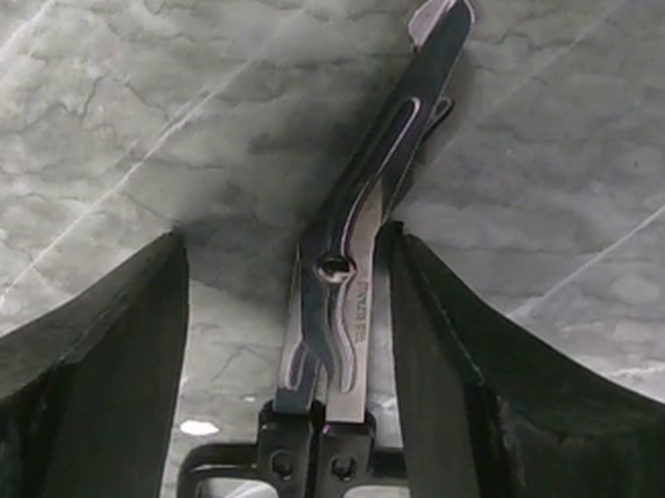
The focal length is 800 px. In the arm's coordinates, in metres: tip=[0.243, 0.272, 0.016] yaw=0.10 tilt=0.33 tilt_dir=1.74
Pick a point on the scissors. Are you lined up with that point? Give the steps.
Scissors: at (312, 450)
Going straight down, the gripper lands at: (288, 247)
Error right in the picture ≈ 0.003 m
Error up in the picture ≈ -0.056 m
Picture right, in the arm's axes = (cos(yaw), sin(yaw)) = (cos(0.10), sin(0.10)) = (0.995, 0.100)
Picture up, in the arm's axes = (-sin(yaw), cos(yaw)) = (-0.100, 0.995)
Move = error right × picture right + error up × picture up = 0.003 × (0.995, 0.100) + (-0.056) × (-0.100, 0.995) = (0.009, -0.055) m
Goal = tip + move = (0.243, 0.272) + (0.009, -0.055) = (0.252, 0.217) m
Length of the move = √(0.009² + (-0.055)²) = 0.056 m
Lined up (within 0.02 m)? 0.056 ≥ 0.02, so no
